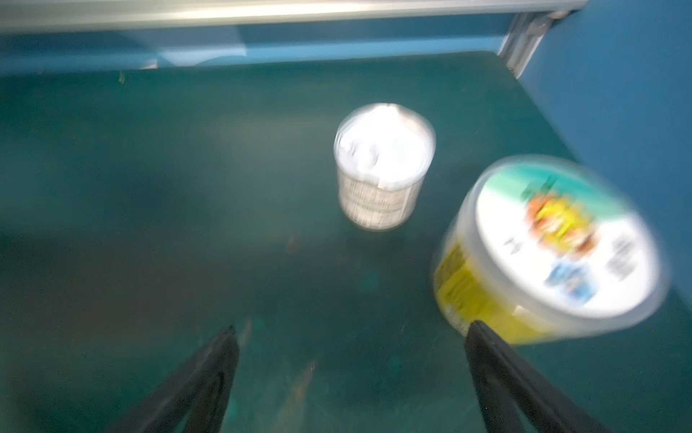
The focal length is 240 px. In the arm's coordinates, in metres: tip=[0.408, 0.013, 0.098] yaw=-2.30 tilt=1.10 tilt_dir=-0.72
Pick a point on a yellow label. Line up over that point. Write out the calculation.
Yellow label: at (467, 304)
Going straight down, the gripper lands at: (348, 365)
Gap right in the picture ≈ 0.075 m
Gap up in the picture ≈ 0.028 m
Picture right, in the arm's axes = (cos(yaw), sin(yaw)) = (cos(-2.30), sin(-2.30)) = (-0.666, -0.746)
Picture up, in the arm's axes = (-sin(yaw), cos(yaw)) = (0.746, -0.666)
Move = gap right · picture right + gap up · picture up = 0.075 · (-0.666, -0.746) + 0.028 · (0.746, -0.666) = (-0.029, -0.075) m
Goal = tip + move = (0.408, 0.013) + (-0.029, -0.075) = (0.379, -0.062) m
Length of the move = √((-0.029)² + (-0.075)²) = 0.080 m
Lined up before moving (within 0.02 m)? 0.080 ≥ 0.02, so no
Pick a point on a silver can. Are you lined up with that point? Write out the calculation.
Silver can: at (385, 137)
Going straight down, the gripper lands at: (348, 365)
Gap right in the picture ≈ 0.031 m
Gap up in the picture ≈ 0.144 m
Picture right, in the arm's axes = (cos(yaw), sin(yaw)) = (cos(-2.30), sin(-2.30)) = (-0.666, -0.746)
Picture up, in the arm's axes = (-sin(yaw), cos(yaw)) = (0.746, -0.666)
Move = gap right · picture right + gap up · picture up = 0.031 · (-0.666, -0.746) + 0.144 · (0.746, -0.666) = (0.087, -0.119) m
Goal = tip + move = (0.408, 0.013) + (0.087, -0.119) = (0.495, -0.106) m
Length of the move = √(0.087² + (-0.119)²) = 0.147 m
Lined up (within 0.02 m)? 0.147 ≥ 0.02, so no
